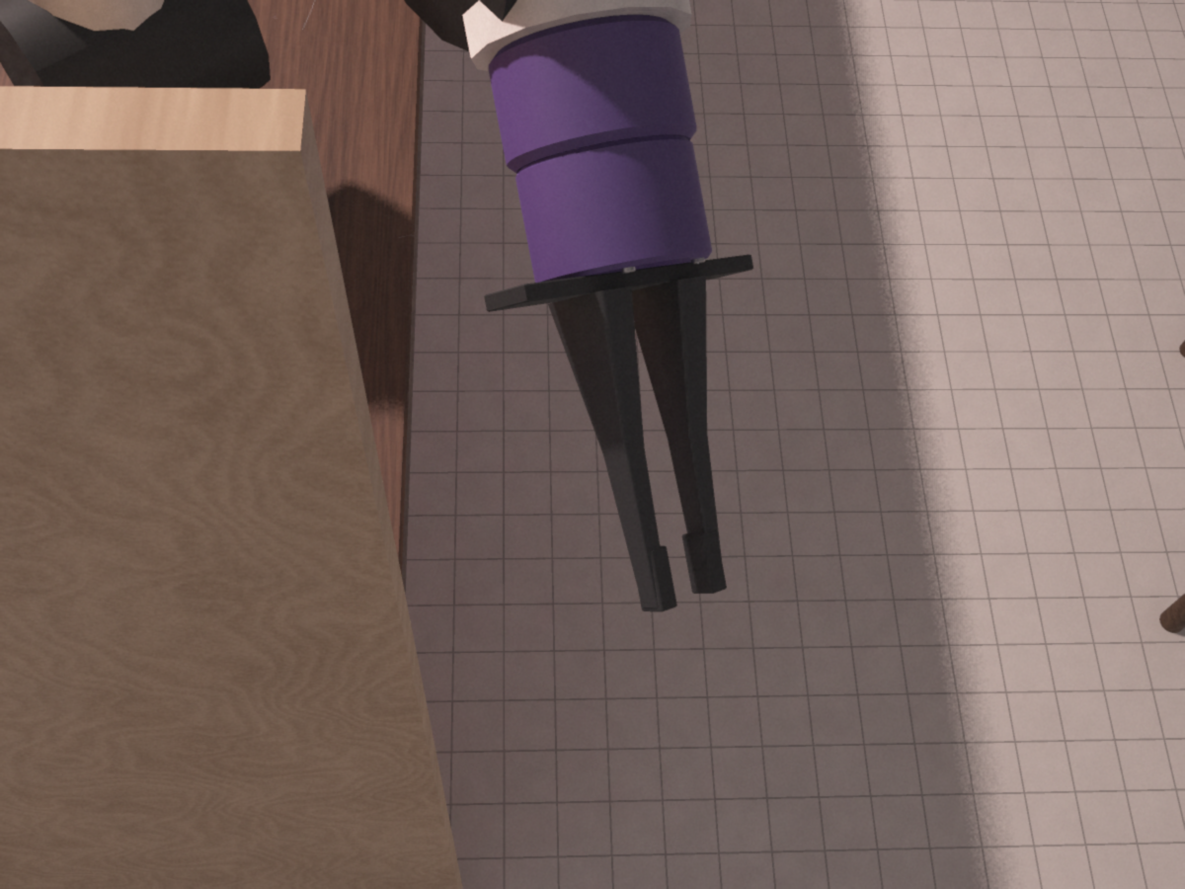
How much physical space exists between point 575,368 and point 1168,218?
1582 mm

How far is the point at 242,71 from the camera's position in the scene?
72.8 cm

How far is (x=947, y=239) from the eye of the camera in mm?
1793

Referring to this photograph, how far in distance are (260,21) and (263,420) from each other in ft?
1.861

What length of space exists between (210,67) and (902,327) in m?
1.173

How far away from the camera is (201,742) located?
0.778 m

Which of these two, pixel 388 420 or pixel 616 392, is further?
pixel 388 420

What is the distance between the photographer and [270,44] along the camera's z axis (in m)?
0.919

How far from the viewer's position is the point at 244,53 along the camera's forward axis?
0.721 metres

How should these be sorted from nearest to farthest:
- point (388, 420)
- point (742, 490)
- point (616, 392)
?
point (616, 392) → point (388, 420) → point (742, 490)

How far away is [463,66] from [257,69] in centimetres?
120.5

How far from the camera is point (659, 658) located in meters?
1.500

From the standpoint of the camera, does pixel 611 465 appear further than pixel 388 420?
No

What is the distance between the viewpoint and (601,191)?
45.4 cm

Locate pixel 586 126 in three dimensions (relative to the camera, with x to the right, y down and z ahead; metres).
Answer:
(-0.002, -0.105, 0.451)

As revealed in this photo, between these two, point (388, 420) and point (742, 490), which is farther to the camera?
point (742, 490)

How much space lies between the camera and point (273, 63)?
91.2cm

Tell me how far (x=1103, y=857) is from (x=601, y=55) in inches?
48.84

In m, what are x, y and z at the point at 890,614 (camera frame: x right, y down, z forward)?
(0.337, 0.193, 1.537)

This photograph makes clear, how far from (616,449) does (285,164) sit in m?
0.177

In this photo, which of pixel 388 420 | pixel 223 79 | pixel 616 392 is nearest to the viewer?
pixel 616 392

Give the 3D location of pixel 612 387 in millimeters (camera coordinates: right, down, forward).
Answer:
(7, -20, 469)

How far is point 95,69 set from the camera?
0.679 m
